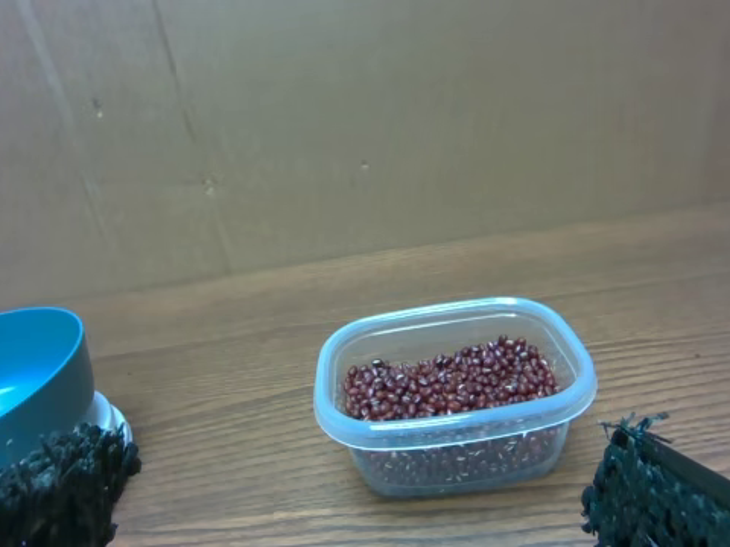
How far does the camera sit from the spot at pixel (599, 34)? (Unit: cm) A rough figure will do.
Approx. 54 centimetres

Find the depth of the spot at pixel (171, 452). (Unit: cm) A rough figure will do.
Approx. 36 centimetres

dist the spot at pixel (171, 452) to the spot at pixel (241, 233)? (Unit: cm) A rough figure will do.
Approx. 32 centimetres

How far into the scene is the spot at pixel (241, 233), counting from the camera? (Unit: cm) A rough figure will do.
Approx. 62 centimetres

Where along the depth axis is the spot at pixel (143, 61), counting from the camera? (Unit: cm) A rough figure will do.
Approx. 54 centimetres

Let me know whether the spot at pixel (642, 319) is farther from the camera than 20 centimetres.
Yes

